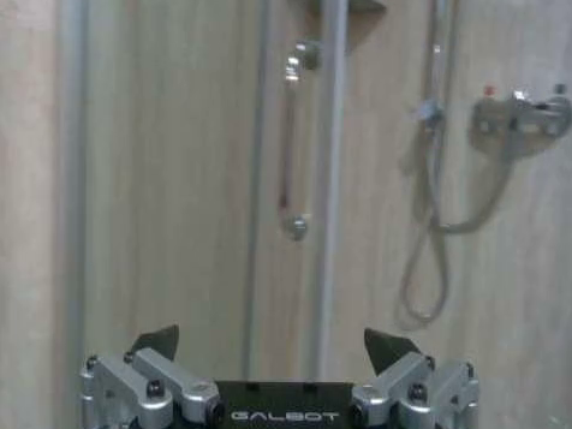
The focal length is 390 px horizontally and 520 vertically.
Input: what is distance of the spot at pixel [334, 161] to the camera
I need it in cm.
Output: 125.2
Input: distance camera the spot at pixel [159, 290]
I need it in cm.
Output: 75.7
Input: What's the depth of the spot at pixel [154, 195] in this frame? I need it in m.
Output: 0.722
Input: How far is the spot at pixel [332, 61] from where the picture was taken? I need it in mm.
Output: 1210
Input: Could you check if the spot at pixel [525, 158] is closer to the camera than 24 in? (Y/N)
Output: N
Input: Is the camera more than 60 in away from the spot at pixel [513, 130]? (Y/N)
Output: N
